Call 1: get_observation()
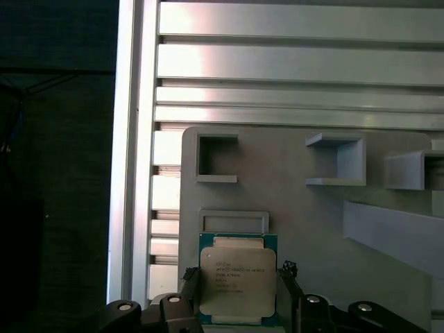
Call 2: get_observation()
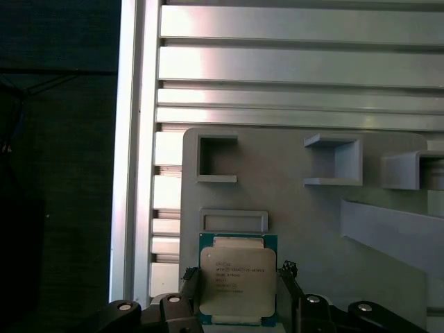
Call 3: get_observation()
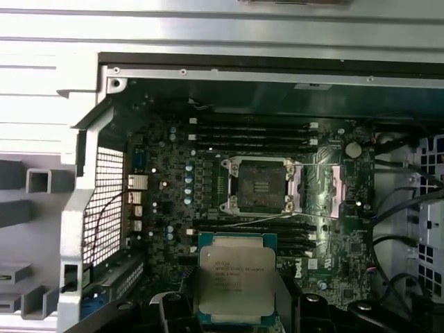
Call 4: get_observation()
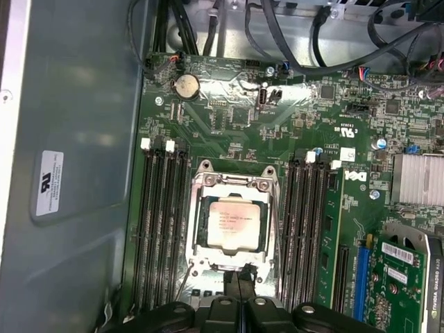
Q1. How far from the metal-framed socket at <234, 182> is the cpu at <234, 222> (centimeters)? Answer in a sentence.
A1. I get 3.4 centimeters.

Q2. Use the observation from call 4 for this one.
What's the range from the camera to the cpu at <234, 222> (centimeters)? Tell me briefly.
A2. Looks like 23.0 centimeters.

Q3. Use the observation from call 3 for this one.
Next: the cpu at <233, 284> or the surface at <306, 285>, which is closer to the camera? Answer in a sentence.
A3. The closer one is the cpu at <233, 284>.

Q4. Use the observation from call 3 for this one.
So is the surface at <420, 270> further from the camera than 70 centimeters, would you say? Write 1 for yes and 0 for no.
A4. 0

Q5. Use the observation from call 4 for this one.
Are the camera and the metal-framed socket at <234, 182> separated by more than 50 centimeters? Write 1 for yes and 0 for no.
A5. 0

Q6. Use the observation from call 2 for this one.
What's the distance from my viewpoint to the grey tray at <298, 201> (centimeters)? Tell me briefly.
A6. 24.2 centimeters.

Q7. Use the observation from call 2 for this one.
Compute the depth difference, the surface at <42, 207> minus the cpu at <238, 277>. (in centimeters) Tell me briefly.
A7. 95.3 centimeters behind.

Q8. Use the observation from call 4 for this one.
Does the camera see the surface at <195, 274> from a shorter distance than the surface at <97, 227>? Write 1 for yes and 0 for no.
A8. 0

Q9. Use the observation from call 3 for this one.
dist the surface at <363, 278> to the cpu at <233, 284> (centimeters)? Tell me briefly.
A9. Approximately 26.7 centimeters.

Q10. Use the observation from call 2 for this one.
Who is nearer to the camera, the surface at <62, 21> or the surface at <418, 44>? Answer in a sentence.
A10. I'd say the surface at <418, 44>.

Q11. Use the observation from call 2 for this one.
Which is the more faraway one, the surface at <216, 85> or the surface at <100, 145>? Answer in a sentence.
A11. My answer is the surface at <100, 145>.

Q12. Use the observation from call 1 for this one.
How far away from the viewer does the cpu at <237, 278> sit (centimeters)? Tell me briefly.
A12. 15.7 centimeters from the camera.

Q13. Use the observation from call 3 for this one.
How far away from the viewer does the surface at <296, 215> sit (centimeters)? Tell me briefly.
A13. Somewhere near 34.7 centimeters.

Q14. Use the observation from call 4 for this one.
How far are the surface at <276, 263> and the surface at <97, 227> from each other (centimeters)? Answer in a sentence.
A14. They're about 14.7 centimeters apart.

